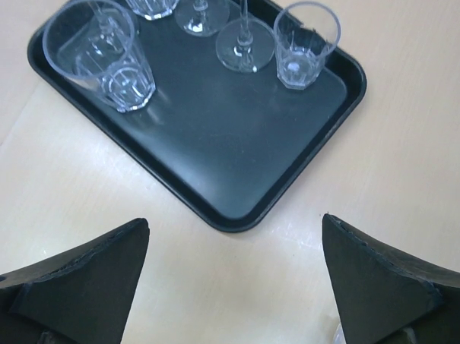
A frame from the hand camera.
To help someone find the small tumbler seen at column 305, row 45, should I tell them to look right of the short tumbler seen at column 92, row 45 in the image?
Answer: yes
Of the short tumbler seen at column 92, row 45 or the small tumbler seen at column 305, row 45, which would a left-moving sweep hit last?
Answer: the short tumbler
